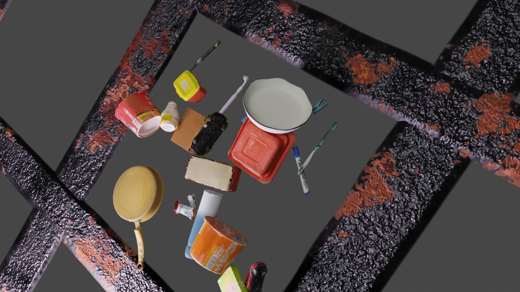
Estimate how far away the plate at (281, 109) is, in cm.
109.0
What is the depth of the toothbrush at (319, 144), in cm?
108.2
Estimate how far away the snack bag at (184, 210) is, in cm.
121.3
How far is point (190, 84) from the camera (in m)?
1.213
